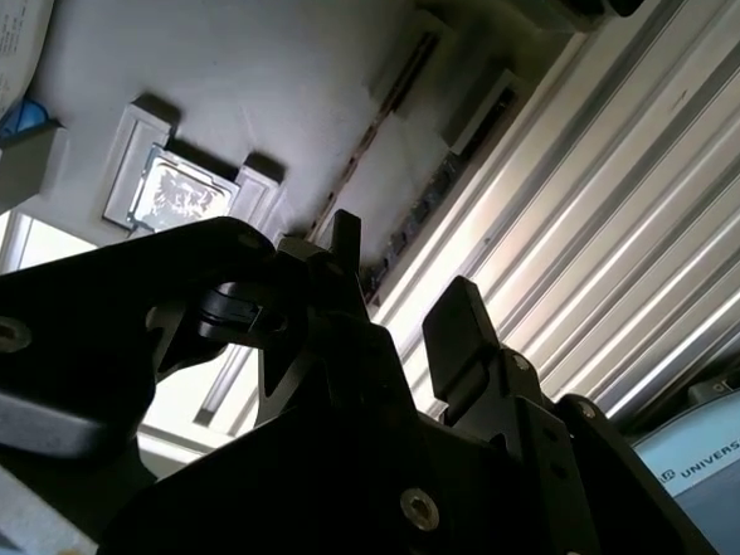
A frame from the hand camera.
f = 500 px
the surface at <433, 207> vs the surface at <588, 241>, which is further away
the surface at <588, 241>
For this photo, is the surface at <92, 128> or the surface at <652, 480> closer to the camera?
the surface at <652, 480>
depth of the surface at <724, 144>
225 mm
